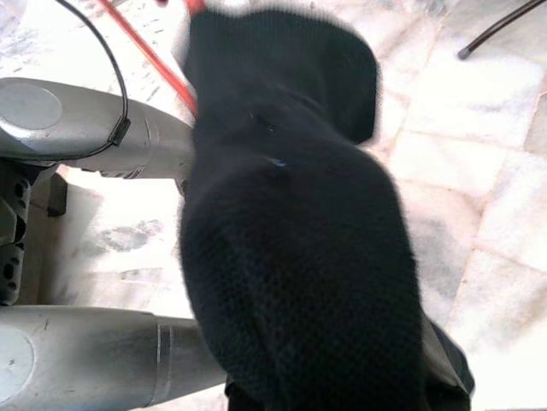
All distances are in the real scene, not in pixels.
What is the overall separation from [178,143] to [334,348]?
1.333ft

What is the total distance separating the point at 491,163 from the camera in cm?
83.8

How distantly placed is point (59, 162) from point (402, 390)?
385 millimetres

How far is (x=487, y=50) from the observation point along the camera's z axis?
3.126 ft

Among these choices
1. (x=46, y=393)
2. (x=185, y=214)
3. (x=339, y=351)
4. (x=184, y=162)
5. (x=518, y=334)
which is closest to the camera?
(x=339, y=351)

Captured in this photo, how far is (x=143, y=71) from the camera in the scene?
126.2 centimetres

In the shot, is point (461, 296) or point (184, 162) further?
point (461, 296)

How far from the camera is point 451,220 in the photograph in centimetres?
81.0

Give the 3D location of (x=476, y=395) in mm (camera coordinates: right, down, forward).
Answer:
(402, 387, 676)

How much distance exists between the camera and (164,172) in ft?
1.494

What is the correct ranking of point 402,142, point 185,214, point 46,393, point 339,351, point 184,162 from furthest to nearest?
point 402,142 > point 184,162 > point 46,393 > point 185,214 > point 339,351

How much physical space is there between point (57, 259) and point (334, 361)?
1.190 meters

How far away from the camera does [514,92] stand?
89.0 cm

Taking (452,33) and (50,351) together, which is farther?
(452,33)

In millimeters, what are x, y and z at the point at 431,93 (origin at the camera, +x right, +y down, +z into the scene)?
(436, -289, 946)

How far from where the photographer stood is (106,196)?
1091 mm

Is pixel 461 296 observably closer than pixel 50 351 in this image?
No

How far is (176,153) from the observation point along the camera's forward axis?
444 mm

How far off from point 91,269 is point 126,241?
12.9 cm

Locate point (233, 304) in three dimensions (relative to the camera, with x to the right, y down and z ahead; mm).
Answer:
(-9, 25, 81)

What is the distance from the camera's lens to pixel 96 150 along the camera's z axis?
1.191 ft

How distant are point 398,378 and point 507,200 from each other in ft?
2.921
